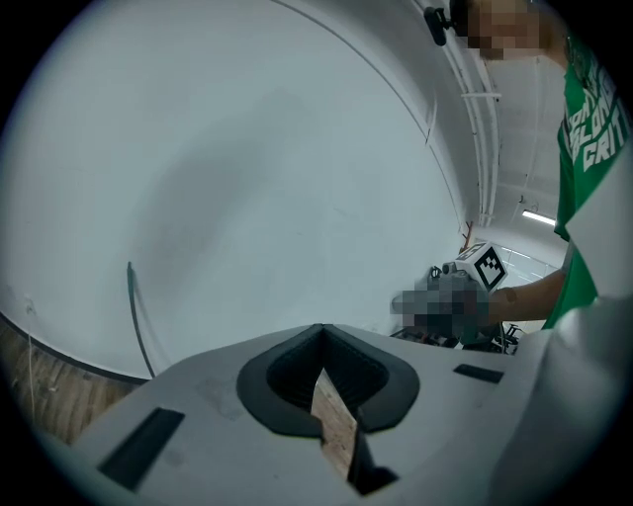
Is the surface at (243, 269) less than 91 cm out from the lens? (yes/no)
yes
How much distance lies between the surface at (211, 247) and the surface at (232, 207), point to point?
16.1 cm
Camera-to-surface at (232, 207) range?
45.8 cm
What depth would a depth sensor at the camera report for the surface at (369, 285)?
102.2 cm
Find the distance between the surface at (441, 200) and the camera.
138.2 cm
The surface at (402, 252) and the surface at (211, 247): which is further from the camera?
the surface at (402, 252)
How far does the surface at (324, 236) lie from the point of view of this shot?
69.6 cm
